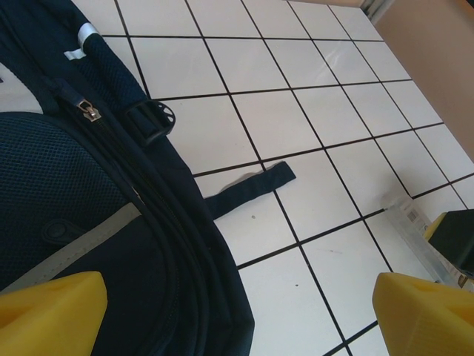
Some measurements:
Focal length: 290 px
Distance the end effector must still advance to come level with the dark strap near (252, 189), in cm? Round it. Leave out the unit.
20

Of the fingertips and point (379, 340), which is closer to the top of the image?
the fingertips

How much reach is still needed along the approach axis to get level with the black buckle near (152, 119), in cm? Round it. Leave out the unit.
15

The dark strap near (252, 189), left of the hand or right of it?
right

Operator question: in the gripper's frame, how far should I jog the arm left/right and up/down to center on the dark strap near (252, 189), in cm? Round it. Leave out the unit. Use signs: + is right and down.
(1, 7)

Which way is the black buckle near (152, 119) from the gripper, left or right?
left

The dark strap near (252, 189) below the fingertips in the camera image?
no

